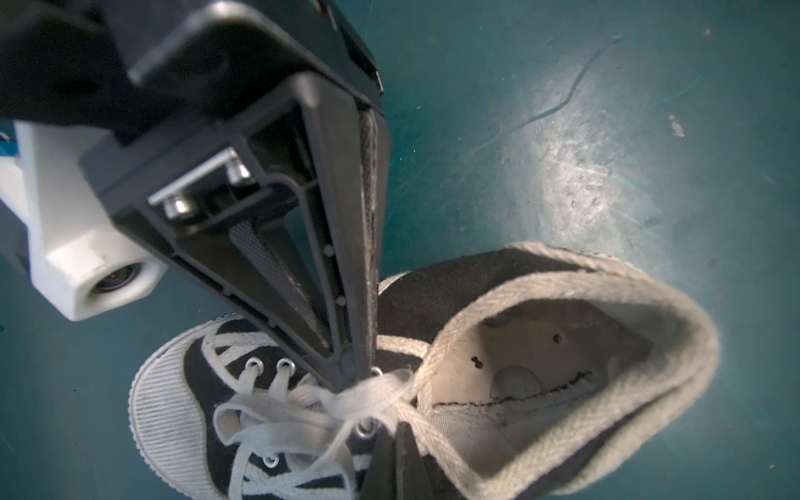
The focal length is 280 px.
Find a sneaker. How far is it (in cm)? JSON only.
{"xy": [543, 356], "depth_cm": 12.1}
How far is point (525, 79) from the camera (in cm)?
14.6
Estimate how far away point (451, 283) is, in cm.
9.5
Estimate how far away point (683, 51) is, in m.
0.13
